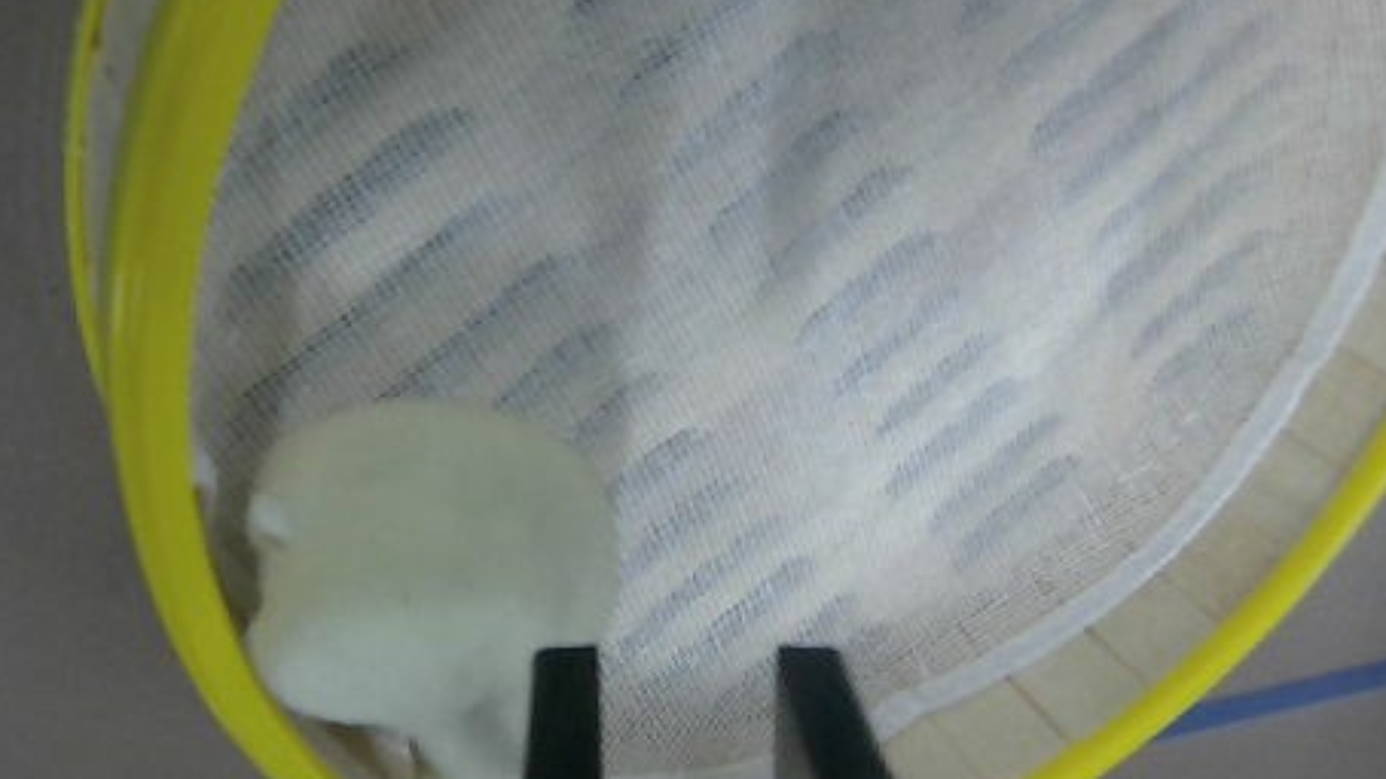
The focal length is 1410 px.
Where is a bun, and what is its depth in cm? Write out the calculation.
Position in the image: (422, 585)
Endpoints: (335, 722), (508, 416)
Apparent size = √((508 − 335)² + (722 − 416)²) = 352 px
Physical size ≈ 4.9 cm
Depth = focal length × physical size / apparent size = 1410 × 4.9 / 352 = 19.6 cm
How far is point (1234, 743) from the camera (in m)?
0.382
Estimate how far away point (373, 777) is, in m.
0.196
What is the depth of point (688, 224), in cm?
21.3
